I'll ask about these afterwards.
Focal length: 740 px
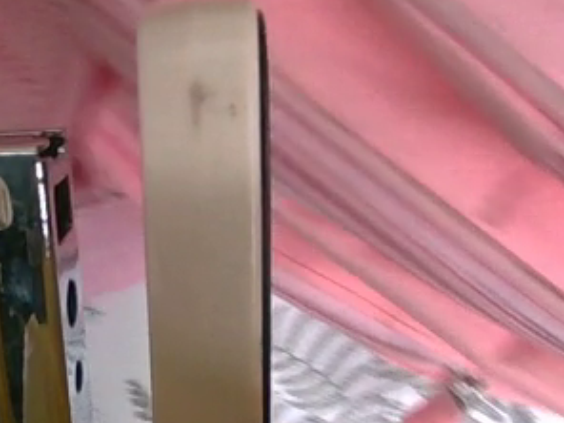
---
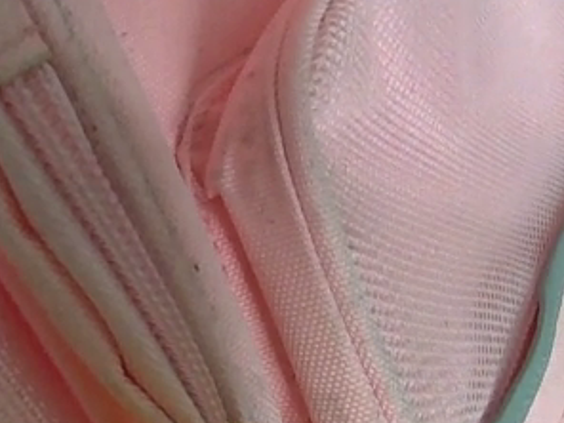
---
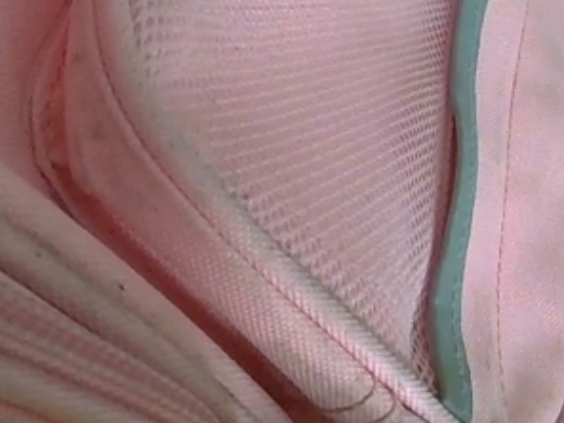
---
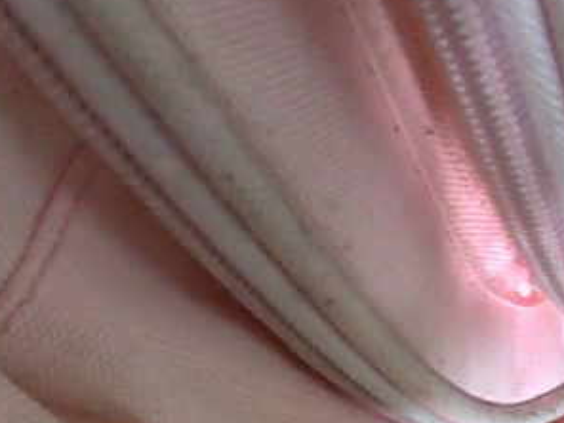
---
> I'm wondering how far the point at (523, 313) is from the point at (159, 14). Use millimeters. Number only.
83
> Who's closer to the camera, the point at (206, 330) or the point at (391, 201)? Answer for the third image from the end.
point at (206, 330)
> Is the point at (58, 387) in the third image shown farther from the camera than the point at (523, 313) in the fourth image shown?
No.
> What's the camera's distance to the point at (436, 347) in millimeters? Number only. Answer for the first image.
221
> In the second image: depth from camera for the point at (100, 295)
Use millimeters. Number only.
72
